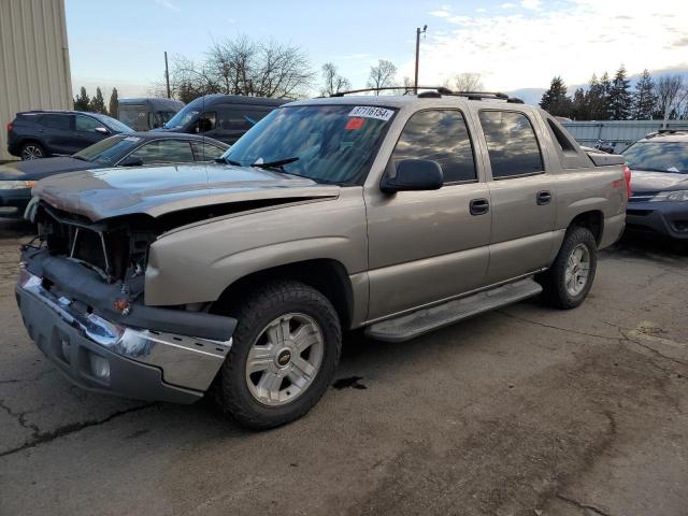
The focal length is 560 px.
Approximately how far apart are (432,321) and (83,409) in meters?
2.25

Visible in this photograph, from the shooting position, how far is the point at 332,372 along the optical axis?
3359mm

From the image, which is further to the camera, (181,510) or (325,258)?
(325,258)

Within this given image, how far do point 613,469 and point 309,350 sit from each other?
1724 mm

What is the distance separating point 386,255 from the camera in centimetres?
350

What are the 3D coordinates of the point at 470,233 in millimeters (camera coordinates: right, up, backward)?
(898, 172, -4012)

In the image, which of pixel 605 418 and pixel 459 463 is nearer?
pixel 459 463

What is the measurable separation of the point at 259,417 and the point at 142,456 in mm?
618

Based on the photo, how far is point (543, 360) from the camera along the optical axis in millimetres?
4277

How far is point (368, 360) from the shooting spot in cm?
418

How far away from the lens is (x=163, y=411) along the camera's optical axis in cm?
335

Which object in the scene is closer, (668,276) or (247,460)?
(247,460)

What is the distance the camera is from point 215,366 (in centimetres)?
273

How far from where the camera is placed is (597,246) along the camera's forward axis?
5688 mm

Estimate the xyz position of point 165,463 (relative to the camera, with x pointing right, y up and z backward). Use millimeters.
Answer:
(-899, -1034, -2834)

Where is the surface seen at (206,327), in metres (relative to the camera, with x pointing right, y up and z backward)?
(-0.65, -0.33, -2.69)

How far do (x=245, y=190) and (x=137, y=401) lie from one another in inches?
59.4

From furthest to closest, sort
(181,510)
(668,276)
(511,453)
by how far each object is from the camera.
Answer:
(668,276) → (511,453) → (181,510)

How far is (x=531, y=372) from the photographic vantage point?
4059 millimetres

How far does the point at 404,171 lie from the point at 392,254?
532 mm

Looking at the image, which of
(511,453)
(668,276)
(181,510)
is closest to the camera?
(181,510)

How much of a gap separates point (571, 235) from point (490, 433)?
265 centimetres

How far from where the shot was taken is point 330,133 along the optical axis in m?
3.83
